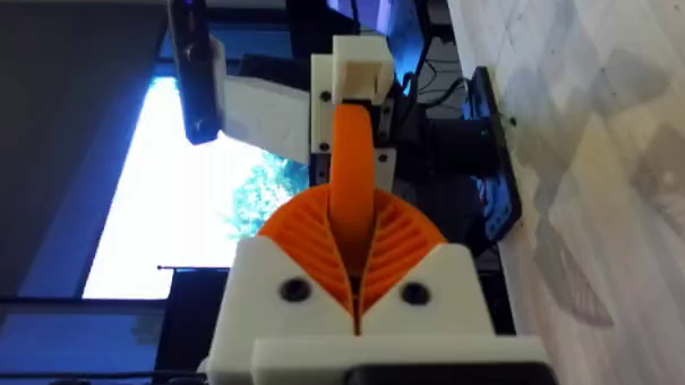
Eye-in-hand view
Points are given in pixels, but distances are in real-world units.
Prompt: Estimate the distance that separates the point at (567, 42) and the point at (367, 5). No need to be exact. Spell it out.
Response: ninety-one centimetres

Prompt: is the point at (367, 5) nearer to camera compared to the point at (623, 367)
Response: no

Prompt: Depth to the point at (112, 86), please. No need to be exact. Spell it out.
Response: two hundred ninety-six centimetres

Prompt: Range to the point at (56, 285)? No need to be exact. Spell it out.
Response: two hundred thirty-three centimetres

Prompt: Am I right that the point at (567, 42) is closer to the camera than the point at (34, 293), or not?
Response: yes

